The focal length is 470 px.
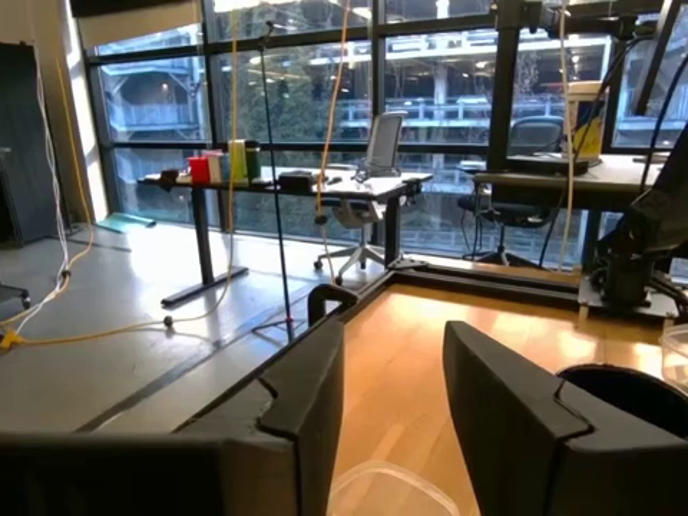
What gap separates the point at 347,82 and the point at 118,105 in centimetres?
219.1

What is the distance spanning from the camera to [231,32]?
3.45m

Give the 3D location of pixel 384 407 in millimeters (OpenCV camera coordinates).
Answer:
(43, 157, 484)

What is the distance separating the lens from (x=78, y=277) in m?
3.26

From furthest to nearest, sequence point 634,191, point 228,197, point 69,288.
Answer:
point 228,197, point 69,288, point 634,191

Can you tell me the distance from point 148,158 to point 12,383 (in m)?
2.65

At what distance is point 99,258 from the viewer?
364.6 cm

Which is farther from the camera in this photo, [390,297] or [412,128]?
[412,128]

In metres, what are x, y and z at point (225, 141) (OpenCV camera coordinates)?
(-0.978, -0.966, 3.838)

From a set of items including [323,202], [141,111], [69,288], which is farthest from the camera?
[141,111]

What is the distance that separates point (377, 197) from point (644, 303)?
1.53 metres

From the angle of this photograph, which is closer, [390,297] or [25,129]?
[390,297]

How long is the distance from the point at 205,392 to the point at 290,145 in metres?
2.23

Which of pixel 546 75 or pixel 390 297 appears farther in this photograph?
pixel 546 75

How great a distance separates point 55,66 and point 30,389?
301.1 centimetres

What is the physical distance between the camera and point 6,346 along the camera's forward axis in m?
2.31

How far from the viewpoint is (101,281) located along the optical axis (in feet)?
10.42

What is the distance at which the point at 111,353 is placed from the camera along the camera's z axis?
226.1 cm

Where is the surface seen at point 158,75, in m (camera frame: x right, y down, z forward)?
(-1.567, -1.543, 3.903)

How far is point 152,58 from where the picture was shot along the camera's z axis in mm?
3873

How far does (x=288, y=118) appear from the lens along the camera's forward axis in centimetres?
358.5

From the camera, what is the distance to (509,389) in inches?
2.79

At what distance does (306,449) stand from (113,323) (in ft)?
9.31
